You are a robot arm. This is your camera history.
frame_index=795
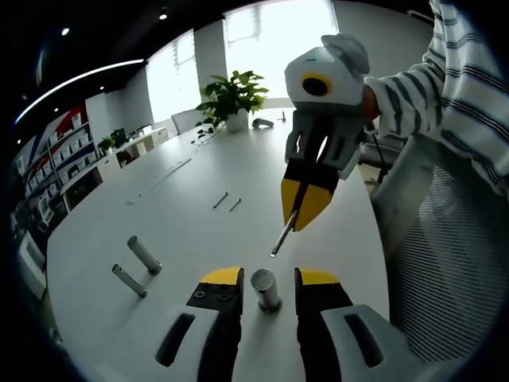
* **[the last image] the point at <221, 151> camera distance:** 60.9 centimeters
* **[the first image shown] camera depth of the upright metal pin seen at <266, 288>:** 11.6 centimeters
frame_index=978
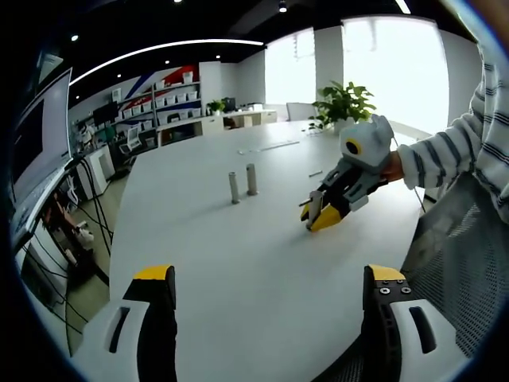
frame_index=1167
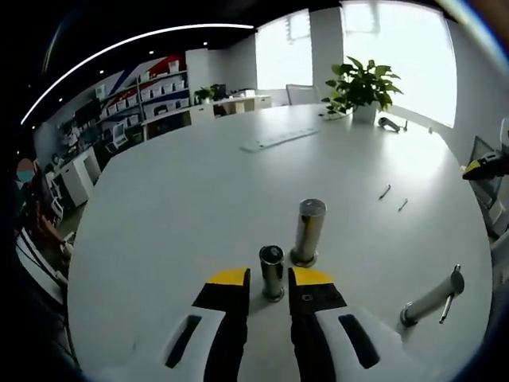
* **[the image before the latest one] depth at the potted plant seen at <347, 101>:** 81.9 centimeters
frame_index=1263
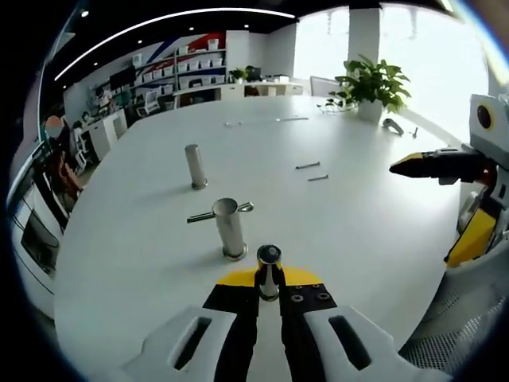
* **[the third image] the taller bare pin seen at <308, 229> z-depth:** 11.8 centimeters
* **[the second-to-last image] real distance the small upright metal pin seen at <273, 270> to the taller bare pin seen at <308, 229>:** 4.3 centimeters
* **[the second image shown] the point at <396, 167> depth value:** 21.7 centimeters
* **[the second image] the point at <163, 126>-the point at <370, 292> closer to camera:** the point at <370, 292>
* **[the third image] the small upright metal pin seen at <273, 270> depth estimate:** 9.0 centimeters
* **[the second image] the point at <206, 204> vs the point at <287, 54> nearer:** the point at <206, 204>
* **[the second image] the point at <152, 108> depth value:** 351.7 centimeters
